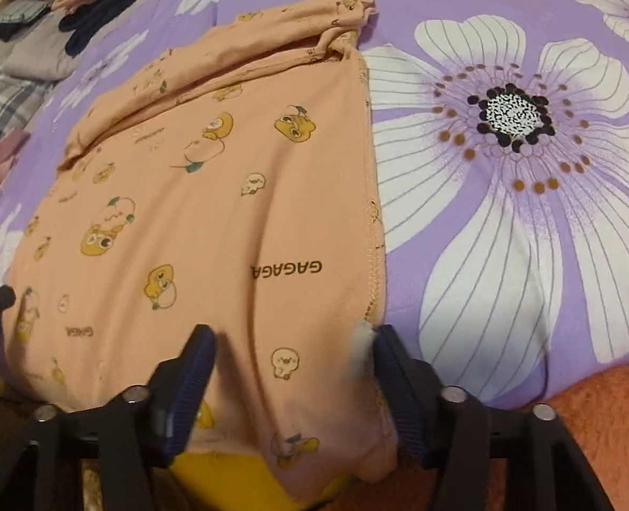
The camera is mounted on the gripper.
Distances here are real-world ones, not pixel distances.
### Estimate the distance that separates pixel (517, 133) and pixel (281, 101).
13.1 centimeters

### Give me the depth of pixel (210, 128).
19.0 centimeters

### Say which is more distant from the camera: pixel (36, 253) or pixel (504, 229).
Pixel (36, 253)

### Please give distance of pixel (504, 229) from pixel (210, 128).
17.5 centimeters

